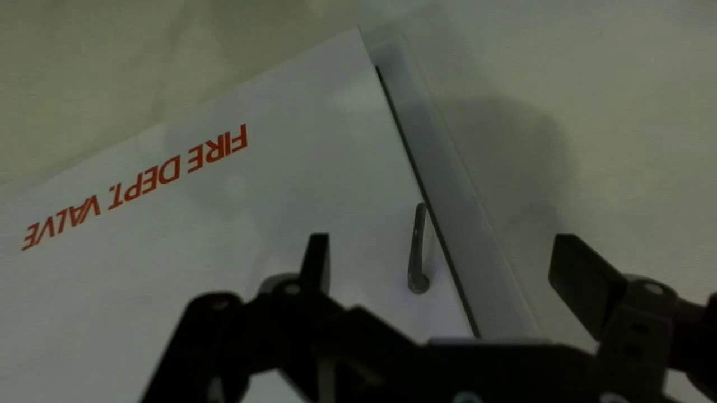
| nearest to cam (pixel (469, 191)|pixel (646, 380)) | pixel (646, 380) |
| pixel (691, 322) distance to camera | 0.111 m |
| depth to pixel (479, 345) | 0.097 m |
| distance from camera to pixel (619, 349) | 0.085 m |
| measured depth of pixel (384, 123) | 0.395 m |
| depth to pixel (665, 353) | 0.084 m |
